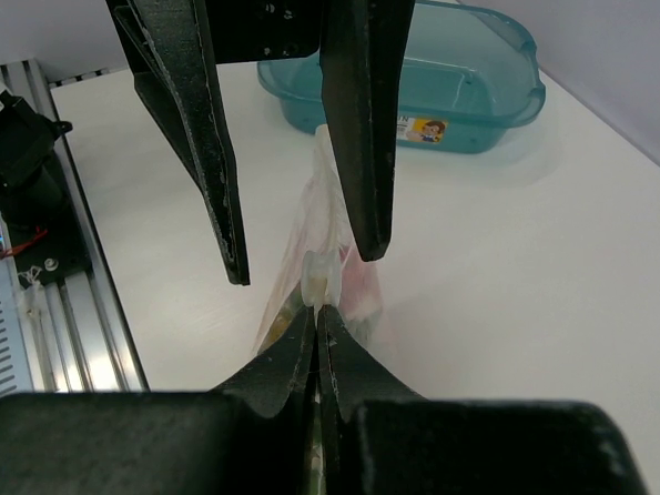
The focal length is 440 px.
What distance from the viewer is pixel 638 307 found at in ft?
1.556

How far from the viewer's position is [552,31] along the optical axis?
2.206ft

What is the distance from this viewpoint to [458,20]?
0.637 m

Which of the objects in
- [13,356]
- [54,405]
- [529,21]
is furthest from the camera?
[529,21]

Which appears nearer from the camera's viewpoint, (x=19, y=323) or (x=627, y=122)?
(x=19, y=323)

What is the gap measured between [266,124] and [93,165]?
22.9 cm

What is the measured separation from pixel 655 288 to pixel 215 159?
1.839 ft

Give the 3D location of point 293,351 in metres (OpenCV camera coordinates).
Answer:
(-0.008, 0.024, 0.099)

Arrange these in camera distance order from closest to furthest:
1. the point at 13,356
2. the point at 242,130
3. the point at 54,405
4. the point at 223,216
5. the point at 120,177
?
the point at 54,405
the point at 223,216
the point at 13,356
the point at 120,177
the point at 242,130

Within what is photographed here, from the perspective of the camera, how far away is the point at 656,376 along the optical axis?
432 mm

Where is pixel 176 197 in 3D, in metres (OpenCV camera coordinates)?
(-0.186, -0.061, 0.526)

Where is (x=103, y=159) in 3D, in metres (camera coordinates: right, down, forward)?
(-0.290, -0.113, 0.554)

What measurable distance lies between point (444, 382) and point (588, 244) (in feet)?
0.850

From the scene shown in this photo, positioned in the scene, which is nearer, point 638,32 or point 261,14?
point 261,14

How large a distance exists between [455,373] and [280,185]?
11.70 inches

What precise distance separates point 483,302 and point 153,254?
366mm

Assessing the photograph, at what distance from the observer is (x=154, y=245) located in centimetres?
48.8

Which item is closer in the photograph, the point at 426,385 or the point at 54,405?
the point at 54,405

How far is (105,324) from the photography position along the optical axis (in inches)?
17.32

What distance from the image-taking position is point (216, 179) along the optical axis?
0.315 feet

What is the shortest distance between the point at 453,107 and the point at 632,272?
1.055 ft

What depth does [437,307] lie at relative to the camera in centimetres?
46.2

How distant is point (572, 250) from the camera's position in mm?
512
